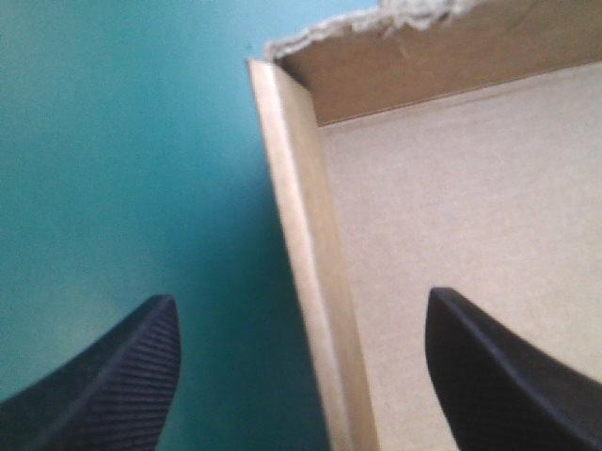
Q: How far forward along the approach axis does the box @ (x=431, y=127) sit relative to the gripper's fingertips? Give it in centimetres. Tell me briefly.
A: Something like 8.2 centimeters.
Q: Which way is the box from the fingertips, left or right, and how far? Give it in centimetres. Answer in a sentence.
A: It's 5.2 centimeters to the right.
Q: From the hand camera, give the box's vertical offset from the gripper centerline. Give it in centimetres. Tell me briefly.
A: Should be 3.4 centimeters up.
